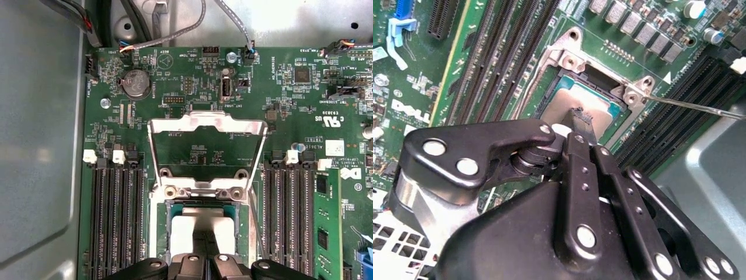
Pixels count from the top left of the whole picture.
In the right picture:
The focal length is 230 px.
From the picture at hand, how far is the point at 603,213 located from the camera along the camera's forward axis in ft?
0.281

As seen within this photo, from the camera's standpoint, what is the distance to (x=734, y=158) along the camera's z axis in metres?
0.150

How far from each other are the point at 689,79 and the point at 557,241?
0.133 meters

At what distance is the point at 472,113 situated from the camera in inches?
6.16

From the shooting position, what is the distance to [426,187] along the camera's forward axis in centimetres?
6.7

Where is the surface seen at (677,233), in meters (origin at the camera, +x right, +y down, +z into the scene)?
(0.051, 0.040, 0.097)

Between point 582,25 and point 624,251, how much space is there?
0.116 meters

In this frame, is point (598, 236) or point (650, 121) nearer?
point (598, 236)

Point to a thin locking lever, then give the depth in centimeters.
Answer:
(693, 106), 11.3 centimeters

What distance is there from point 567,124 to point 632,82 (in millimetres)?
50

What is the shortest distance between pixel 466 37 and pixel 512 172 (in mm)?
70

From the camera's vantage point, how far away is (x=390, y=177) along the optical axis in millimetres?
191

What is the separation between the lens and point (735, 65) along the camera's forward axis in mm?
127

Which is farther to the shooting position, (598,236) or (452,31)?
(452,31)

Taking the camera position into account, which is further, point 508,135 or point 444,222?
point 508,135

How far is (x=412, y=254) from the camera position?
0.229 metres

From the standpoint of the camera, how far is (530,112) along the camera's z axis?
0.523 feet

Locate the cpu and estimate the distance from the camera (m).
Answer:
[563, 101], 0.147 m

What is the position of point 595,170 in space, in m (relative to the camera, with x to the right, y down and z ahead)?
(0.015, 0.013, 0.095)
